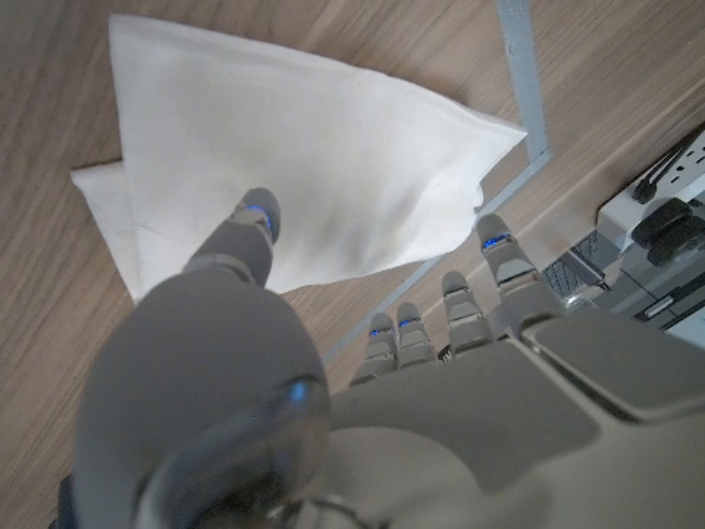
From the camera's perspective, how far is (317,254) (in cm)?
23.2

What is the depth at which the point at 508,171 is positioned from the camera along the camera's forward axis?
0.316m

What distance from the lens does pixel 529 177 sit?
13.39 inches

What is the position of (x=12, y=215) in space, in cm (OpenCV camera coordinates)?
(-16.4, -2.2, 14.5)

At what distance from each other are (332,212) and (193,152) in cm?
9.0

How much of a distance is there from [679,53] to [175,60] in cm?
41.1

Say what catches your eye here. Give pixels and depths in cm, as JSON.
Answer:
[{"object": "cloth", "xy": [295, 162], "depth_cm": 18.8}]

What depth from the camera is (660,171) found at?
1.446ft

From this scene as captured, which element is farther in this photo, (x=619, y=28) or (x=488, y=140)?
(x=619, y=28)

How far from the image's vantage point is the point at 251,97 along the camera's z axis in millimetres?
158

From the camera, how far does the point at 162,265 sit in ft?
0.583

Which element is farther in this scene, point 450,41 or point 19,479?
point 19,479

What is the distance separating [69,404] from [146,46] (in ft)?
0.872

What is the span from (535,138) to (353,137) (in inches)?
7.59

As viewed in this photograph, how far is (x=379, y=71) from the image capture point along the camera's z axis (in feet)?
0.622

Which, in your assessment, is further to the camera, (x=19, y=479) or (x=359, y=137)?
(x=19, y=479)

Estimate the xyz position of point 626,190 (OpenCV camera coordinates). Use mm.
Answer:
(357, -88, 463)

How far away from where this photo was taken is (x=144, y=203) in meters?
0.156
